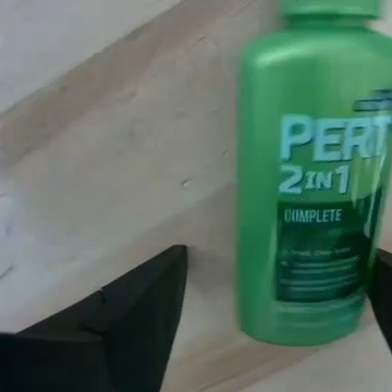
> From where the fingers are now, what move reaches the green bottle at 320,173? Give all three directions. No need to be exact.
1 cm right, 3 cm up and 2 cm back in the gripper frame.
